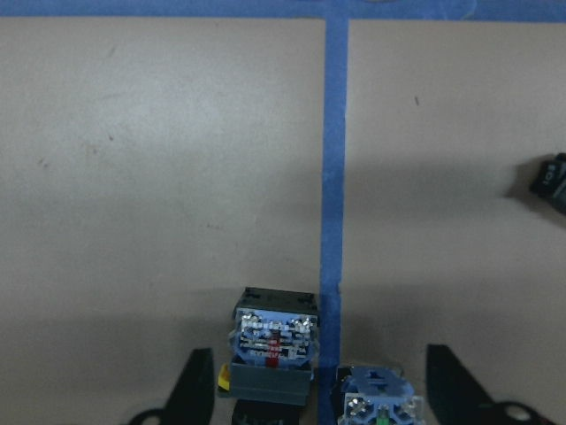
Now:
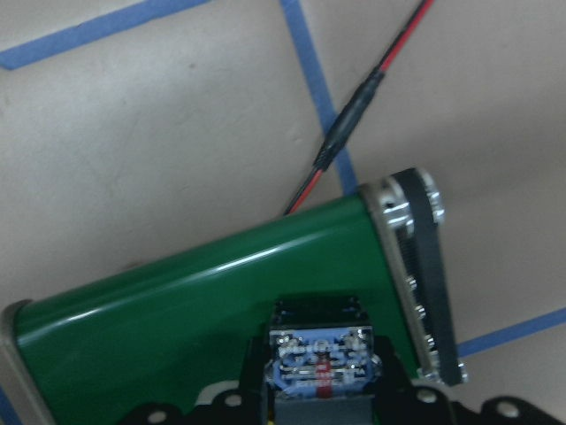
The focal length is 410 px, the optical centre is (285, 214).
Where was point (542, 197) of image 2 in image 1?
out of view
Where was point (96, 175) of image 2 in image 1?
out of view
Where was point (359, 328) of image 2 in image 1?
moved
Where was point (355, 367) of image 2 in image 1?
moved
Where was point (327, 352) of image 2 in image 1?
moved
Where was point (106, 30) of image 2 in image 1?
out of view
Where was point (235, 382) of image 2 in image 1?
on the gripper
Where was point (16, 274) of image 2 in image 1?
out of view
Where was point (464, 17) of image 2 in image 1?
out of view
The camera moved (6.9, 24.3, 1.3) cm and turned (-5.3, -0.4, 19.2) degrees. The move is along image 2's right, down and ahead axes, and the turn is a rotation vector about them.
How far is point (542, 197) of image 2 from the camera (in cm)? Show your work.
In image 1: out of view, so can't triangulate
Depth by eye ~ 23.8 cm
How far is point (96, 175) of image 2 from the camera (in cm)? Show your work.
In image 1: out of view, so can't triangulate
Depth by eye ~ 22.3 cm
